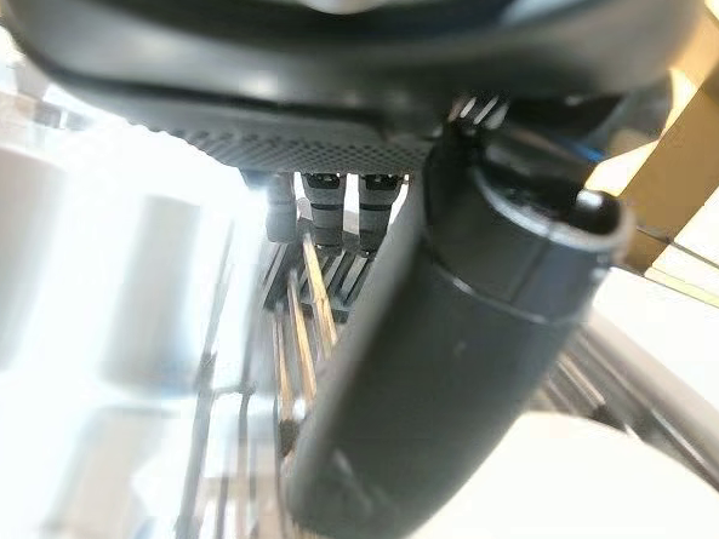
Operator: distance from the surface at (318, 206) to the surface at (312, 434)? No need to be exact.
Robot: ~4 inches
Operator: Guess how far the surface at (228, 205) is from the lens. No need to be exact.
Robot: ~11 inches
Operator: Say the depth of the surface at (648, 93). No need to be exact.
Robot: ~2 inches
